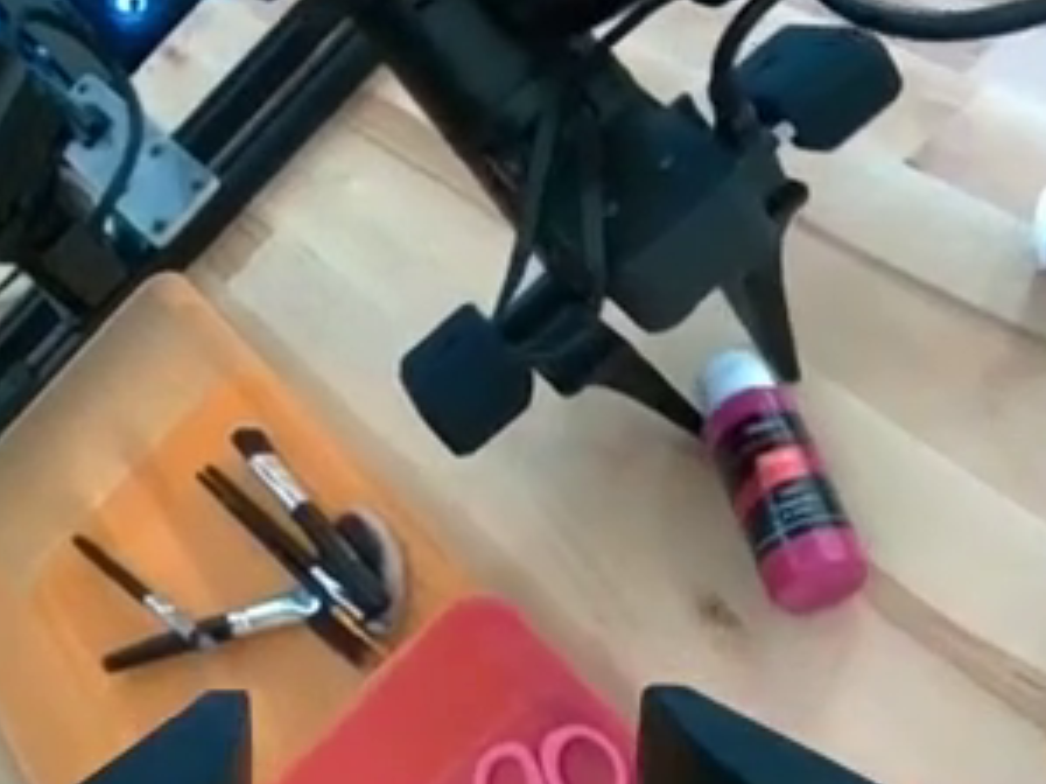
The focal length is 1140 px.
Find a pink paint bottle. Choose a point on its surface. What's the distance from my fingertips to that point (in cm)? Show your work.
Where the fingertips would meet: at (468, 751), depth ~ 10.9 cm
Pink paint bottle: at (802, 540), depth ~ 37.2 cm
Forward = object depth - fingertip depth = 37.2 - 10.9 = 26.3 cm
Right of the fingertips ~ 13.5 cm
Down from the fingertips ~ -2.4 cm
Total distance = sqrt(forward**2 + right**2 + down**2) = sqrt(26.3**2 + 13.5**2 + (-2.4)**2) = 29.7 cm
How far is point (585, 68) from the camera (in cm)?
34.6
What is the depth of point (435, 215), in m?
0.562
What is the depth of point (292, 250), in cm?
60.7
